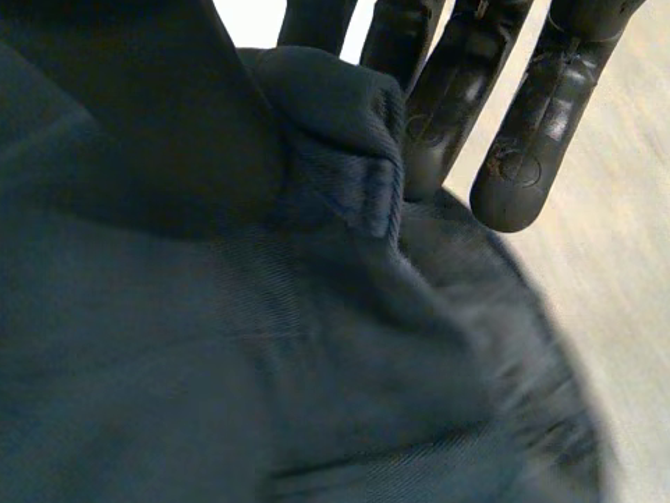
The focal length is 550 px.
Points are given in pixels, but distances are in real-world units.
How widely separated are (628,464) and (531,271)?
8.16 inches

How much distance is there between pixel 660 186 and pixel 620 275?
0.346ft

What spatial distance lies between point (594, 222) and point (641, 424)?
0.680 ft

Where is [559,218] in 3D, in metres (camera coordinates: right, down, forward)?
(0.253, -0.038, 0.614)

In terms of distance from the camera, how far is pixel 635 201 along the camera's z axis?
577 mm

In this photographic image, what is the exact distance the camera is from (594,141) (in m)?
0.62

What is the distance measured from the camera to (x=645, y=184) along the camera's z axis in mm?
578

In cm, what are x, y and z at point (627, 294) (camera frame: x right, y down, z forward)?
(29.7, 4.4, 55.6)

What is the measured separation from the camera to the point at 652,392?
522mm

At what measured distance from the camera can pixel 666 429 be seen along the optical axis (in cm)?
50.8

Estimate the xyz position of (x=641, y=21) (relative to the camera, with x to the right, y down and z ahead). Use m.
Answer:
(0.366, -0.274, 0.630)

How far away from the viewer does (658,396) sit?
518 millimetres

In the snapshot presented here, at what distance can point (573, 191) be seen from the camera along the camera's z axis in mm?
614

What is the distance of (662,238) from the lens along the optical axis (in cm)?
55.4

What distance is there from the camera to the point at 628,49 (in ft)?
2.07
